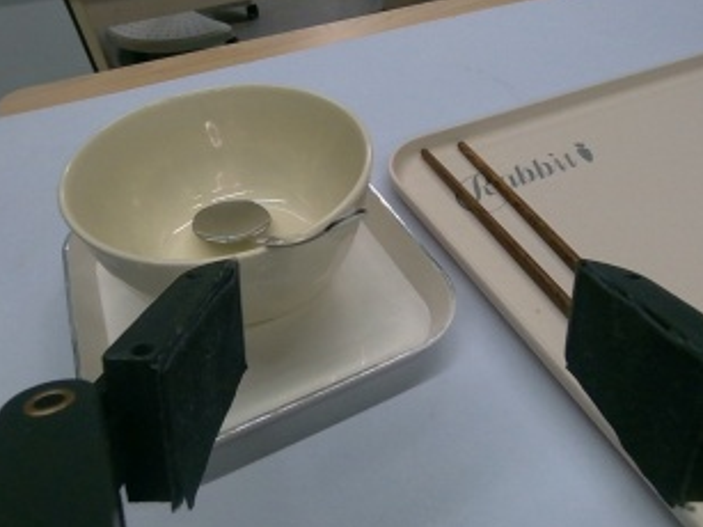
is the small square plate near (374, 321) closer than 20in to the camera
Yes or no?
yes
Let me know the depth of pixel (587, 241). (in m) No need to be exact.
0.25m
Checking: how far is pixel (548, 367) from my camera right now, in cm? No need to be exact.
20cm
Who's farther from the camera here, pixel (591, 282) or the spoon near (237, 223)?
the spoon near (237, 223)
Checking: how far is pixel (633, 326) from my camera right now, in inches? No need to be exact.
3in
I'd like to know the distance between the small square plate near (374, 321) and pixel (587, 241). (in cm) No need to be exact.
12cm
